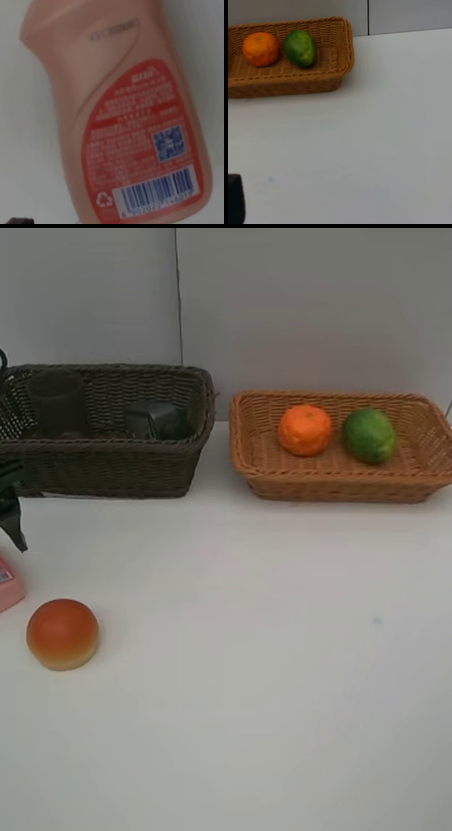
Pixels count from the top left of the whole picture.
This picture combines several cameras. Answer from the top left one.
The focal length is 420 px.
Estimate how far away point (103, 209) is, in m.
0.147
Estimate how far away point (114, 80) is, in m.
0.136
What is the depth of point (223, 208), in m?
0.201
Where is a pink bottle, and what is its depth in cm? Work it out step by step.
Location: (121, 114)
Edges: (55, 105), (183, 72)
Size in pixels = sqrt((183 - 55)**2 + (105 - 72)**2) = 132 px
Actual size ~ 4.5 cm
Distance from the camera = focal length * actual size / size in pixels = 420 * 4.5 / 132 = 14.3 cm
